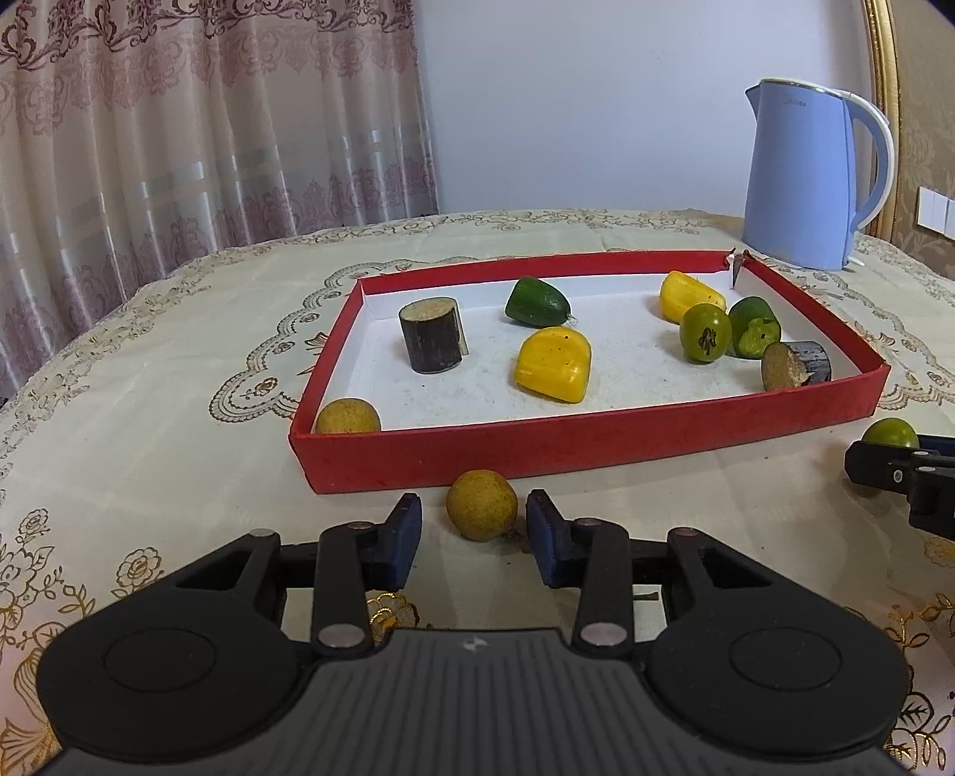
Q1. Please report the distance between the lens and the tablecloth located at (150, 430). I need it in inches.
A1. Maybe 9.4 inches.

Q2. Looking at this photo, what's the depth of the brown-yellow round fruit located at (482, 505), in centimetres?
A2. Its depth is about 14.5 centimetres.

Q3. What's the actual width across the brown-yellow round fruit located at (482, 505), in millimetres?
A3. About 25 millimetres, judging by the image.

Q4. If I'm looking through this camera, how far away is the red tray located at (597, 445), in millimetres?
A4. Somewhere near 172 millimetres.

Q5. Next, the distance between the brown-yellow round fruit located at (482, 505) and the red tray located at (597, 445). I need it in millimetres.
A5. About 56 millimetres.

